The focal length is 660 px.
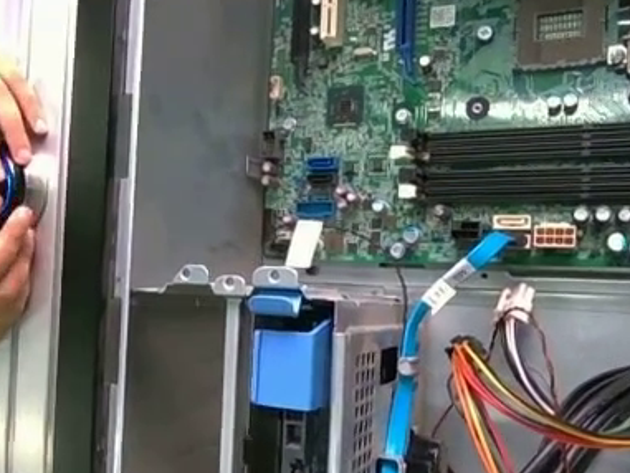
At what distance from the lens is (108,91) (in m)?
0.24

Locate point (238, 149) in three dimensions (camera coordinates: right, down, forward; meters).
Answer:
(-0.042, -0.047, 0.362)

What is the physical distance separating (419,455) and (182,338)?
0.418ft

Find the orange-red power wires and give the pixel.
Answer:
(523, 401)

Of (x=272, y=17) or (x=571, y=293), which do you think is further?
(x=272, y=17)

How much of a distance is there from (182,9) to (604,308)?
0.25 metres

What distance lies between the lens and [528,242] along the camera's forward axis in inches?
12.62

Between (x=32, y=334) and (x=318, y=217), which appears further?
(x=32, y=334)

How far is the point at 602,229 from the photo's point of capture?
313 mm

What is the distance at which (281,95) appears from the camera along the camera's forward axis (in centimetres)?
38.3

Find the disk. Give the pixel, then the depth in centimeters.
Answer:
(290,387), 21.7 centimeters

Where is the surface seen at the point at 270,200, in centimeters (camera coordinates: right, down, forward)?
(-2.6, -2.0, 38.3)

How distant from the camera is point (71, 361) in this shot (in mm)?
234

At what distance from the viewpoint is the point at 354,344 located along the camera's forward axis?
0.24 m

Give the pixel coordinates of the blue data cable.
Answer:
[399,415]

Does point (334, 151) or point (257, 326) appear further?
point (334, 151)

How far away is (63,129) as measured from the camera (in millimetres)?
472

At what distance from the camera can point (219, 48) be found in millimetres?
344

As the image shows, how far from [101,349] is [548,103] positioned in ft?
0.78

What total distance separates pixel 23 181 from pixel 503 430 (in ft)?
1.17
